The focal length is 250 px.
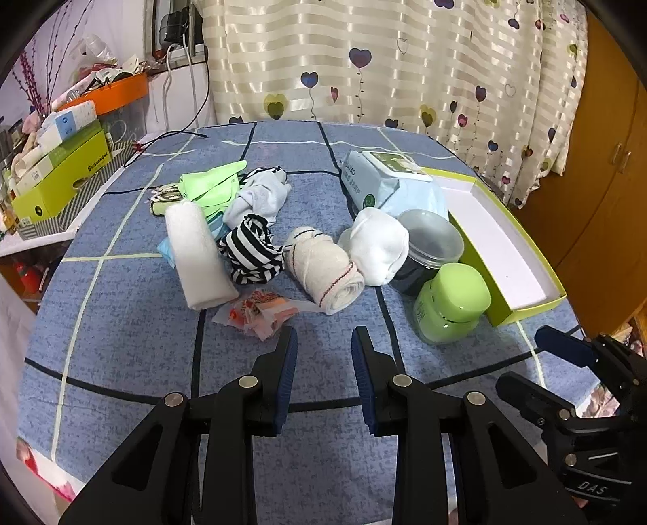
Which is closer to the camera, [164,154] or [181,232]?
[181,232]

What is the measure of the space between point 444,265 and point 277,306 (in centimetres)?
13.5

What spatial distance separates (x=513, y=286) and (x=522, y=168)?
2.831 feet

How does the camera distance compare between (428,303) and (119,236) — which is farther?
(119,236)

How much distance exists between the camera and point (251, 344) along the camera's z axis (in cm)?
18.9

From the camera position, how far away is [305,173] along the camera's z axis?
14.32 inches

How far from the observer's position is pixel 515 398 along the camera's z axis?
92 mm

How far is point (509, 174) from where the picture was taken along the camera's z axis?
764mm

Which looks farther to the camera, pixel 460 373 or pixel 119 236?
pixel 119 236

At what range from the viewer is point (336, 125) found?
559mm

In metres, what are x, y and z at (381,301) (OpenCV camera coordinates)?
(0.057, 0.029, 0.231)

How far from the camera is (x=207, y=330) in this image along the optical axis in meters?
0.191

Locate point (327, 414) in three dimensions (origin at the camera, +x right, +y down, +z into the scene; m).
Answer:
(0.004, 0.103, 0.159)

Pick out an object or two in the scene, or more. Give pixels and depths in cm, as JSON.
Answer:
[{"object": "pale blue sock", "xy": [261, 198], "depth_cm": 25.2}, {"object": "crinkly orange wrapper", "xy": [263, 313], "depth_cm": 16.7}]

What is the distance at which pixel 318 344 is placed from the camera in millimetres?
195

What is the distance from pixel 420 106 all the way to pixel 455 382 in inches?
31.27

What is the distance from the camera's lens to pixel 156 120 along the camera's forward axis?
0.551m

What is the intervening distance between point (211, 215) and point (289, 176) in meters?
0.158
